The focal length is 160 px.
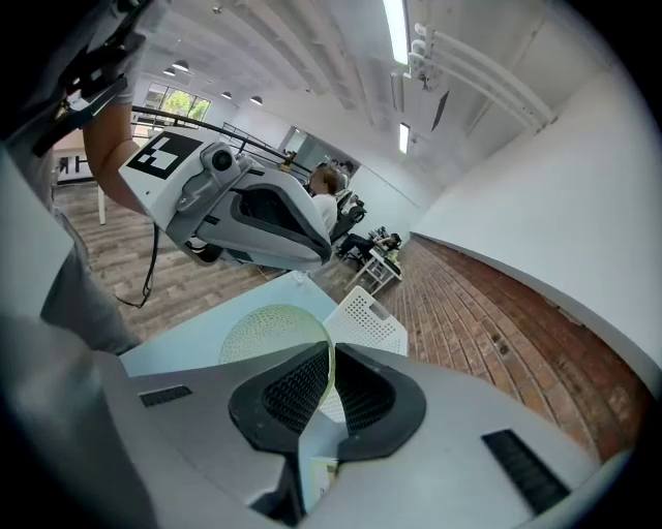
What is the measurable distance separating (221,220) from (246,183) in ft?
0.14

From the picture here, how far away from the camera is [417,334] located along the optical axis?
0.89 meters

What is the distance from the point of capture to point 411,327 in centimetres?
101.2

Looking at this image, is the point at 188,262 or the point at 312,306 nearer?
the point at 312,306

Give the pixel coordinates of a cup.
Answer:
[264,331]

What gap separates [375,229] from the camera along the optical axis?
164.64 inches

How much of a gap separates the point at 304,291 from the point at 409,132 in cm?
332.3

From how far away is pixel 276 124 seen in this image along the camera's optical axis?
396.6 centimetres

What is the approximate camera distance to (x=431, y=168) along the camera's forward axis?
3085mm

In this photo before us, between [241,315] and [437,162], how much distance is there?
425.8 cm

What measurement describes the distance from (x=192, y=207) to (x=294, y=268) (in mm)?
97

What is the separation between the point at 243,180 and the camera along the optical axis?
0.12 meters

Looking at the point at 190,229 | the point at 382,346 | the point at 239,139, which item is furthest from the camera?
the point at 239,139

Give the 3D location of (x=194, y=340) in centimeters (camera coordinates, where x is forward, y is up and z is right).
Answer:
(29.5, -18.3, -33.6)

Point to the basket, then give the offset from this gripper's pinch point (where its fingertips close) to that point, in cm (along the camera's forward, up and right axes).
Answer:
(374, 322), offset (44.9, -15.6, 17.2)

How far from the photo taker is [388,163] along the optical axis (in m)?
3.61

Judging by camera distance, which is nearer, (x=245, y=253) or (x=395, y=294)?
(x=245, y=253)

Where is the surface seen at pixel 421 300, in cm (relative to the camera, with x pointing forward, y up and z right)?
(117.7, -27.6, 75.1)

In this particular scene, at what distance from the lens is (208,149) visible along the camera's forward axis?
0.300 feet
